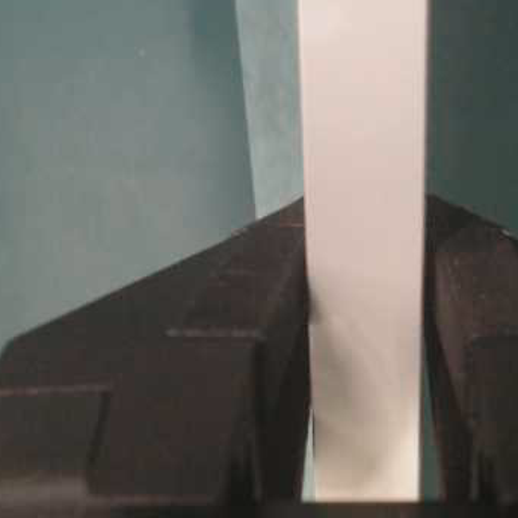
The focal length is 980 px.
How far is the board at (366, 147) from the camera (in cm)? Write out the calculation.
Actual size ≈ 1.4 cm
Edges: (302, 147), (425, 147)
Apparent size = 425 - 302 = 123 px
Distance from the camera = focal length · actual size / apparent size = 980 · 1.4 / 123 = 11.2 cm
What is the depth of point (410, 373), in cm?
12.6
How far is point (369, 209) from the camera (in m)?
0.118
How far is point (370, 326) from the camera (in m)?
0.124
